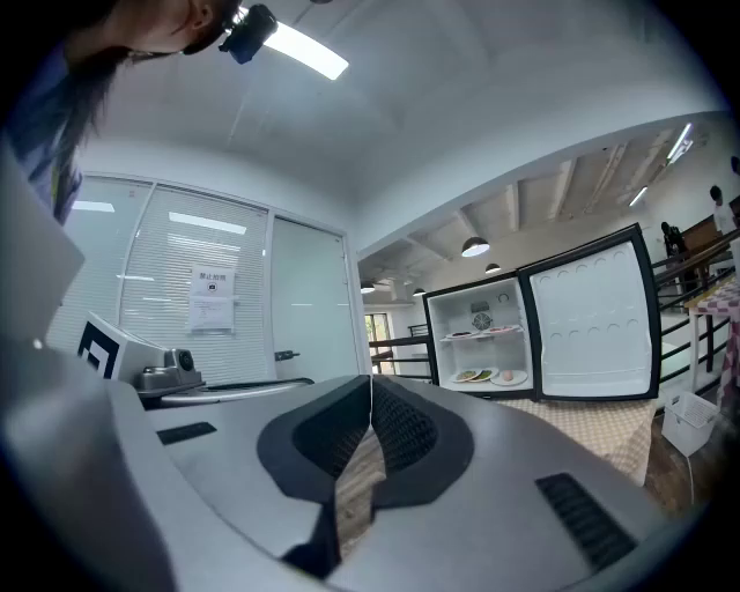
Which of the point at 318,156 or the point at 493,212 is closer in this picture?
the point at 318,156

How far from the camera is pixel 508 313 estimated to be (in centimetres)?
78.8

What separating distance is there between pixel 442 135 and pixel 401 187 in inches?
36.89

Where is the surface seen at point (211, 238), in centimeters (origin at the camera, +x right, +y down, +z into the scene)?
(-161.5, -53.4, 137.9)

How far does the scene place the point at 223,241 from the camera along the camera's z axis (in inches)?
57.67

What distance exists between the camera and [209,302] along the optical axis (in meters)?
1.296

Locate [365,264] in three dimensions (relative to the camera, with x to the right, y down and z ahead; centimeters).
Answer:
(-10.4, -74.8, 479.3)

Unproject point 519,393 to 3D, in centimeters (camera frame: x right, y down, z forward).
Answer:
(64.3, 44.0, 54.8)

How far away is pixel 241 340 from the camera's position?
55.28 inches

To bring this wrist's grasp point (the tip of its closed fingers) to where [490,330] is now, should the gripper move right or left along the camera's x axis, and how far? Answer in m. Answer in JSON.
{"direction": "right", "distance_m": 0.624}

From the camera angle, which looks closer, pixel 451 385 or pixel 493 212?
pixel 451 385

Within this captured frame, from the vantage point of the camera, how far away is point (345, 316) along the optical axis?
2205mm

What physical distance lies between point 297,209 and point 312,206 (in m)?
0.255

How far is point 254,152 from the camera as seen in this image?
1818 millimetres

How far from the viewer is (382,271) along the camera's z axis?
5.213 metres

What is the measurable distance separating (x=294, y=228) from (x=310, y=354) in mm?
1526

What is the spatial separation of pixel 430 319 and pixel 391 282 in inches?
184.80

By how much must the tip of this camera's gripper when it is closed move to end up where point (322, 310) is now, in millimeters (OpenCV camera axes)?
(-556, 175, 1909)

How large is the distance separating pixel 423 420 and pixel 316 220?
249.7 cm

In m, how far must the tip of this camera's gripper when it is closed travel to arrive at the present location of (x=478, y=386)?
0.873

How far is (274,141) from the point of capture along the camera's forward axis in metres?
2.051

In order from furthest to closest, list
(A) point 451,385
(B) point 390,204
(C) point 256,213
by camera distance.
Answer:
(B) point 390,204, (C) point 256,213, (A) point 451,385

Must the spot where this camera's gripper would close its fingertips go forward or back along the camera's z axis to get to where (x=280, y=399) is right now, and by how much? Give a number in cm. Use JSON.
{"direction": "back", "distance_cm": 3.7}

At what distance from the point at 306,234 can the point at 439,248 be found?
14.368 ft

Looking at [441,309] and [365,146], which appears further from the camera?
[365,146]

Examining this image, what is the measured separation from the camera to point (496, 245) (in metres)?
4.649

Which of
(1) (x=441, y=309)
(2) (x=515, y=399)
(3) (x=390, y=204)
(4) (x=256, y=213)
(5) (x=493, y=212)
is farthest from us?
(5) (x=493, y=212)
